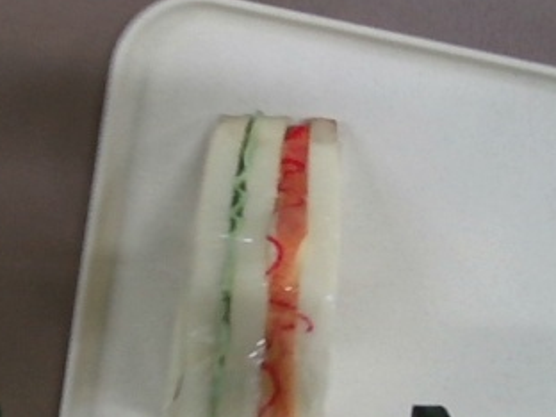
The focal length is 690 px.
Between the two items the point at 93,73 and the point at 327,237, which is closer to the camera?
the point at 327,237

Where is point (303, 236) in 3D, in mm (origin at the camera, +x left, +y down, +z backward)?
(-9, 10, -246)

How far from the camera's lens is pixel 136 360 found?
303 millimetres

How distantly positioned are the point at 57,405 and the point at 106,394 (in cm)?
2.4

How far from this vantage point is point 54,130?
0.280m

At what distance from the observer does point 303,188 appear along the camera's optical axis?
0.256 m

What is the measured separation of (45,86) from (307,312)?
0.140m

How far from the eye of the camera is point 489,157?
0.285 metres

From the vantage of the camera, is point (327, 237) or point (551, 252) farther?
point (551, 252)

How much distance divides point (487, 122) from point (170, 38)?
13.2cm

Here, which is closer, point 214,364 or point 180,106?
point 214,364

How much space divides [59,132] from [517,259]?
0.199 meters

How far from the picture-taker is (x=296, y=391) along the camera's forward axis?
22.0cm

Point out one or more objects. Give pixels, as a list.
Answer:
- clear-wrapped triangular white-bread sandwich [255, 337]

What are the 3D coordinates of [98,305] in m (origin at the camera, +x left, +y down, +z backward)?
(0.077, 0.042, -0.296)

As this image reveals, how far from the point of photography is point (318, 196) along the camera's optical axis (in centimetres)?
25.7

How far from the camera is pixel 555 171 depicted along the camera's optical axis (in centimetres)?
28.7

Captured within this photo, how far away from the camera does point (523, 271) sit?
0.297 metres
